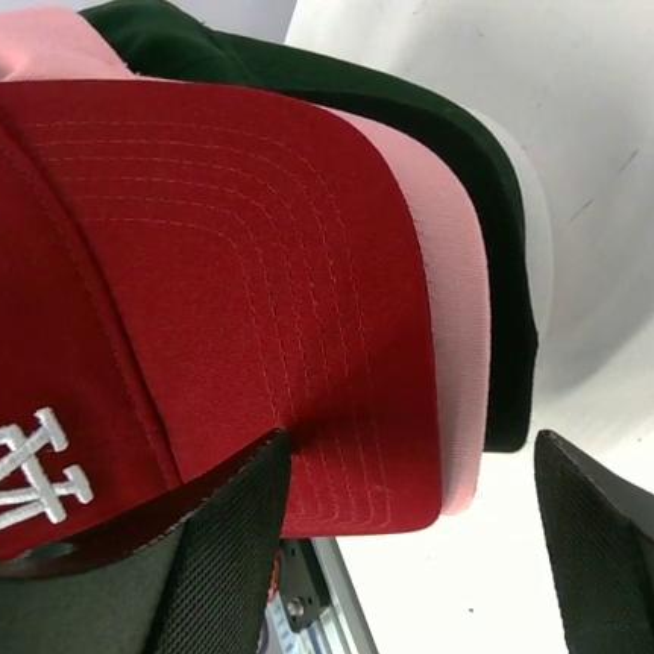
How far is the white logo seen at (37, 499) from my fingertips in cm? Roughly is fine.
9 cm
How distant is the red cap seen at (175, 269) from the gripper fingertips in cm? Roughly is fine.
7 cm
